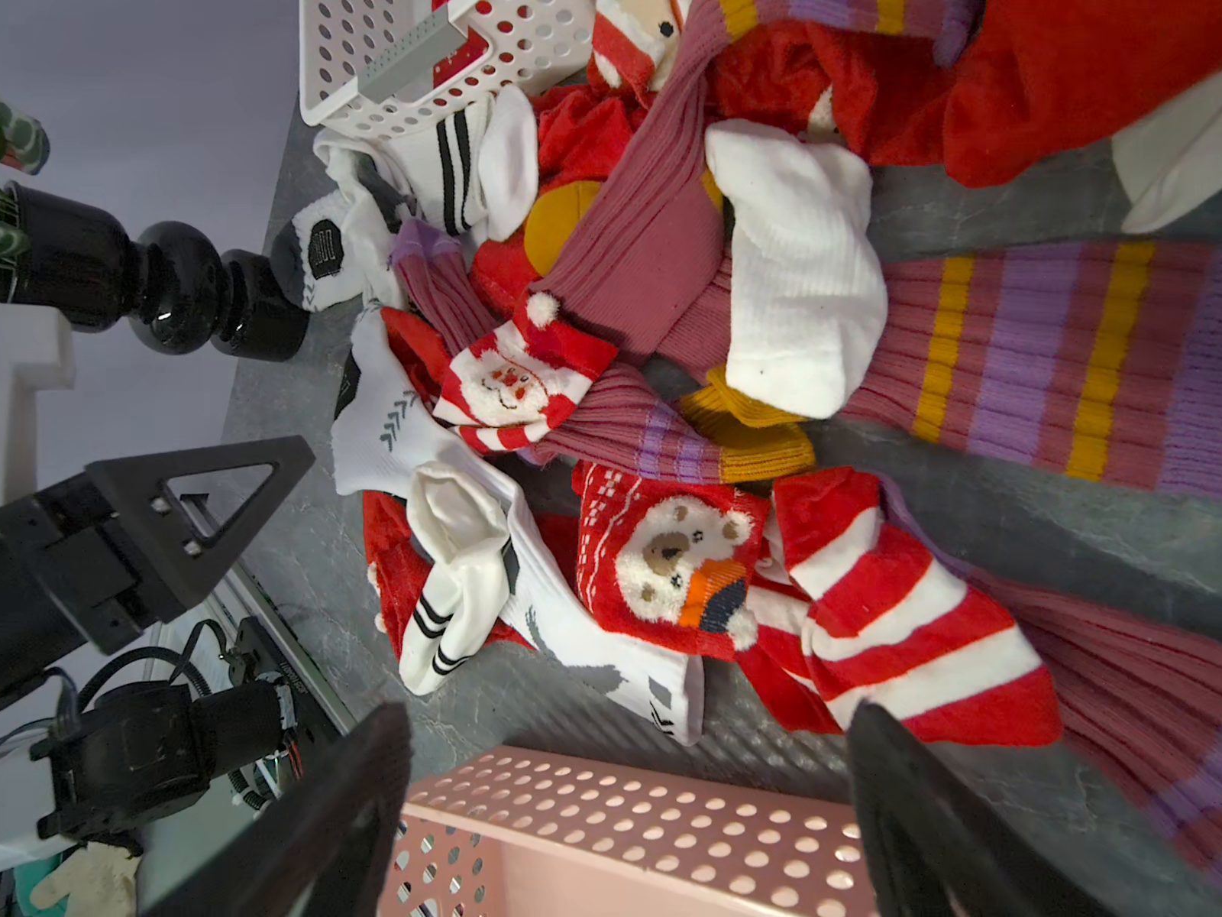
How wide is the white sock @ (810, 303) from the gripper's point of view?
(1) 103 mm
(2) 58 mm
(2) 58 mm
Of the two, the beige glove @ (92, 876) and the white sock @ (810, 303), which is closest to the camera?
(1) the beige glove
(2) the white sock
(2) the white sock
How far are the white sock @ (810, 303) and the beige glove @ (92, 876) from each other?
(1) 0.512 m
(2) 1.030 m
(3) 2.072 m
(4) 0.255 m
(2) 1.030 m
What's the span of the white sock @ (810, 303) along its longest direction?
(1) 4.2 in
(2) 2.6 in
(1) 4.2 in
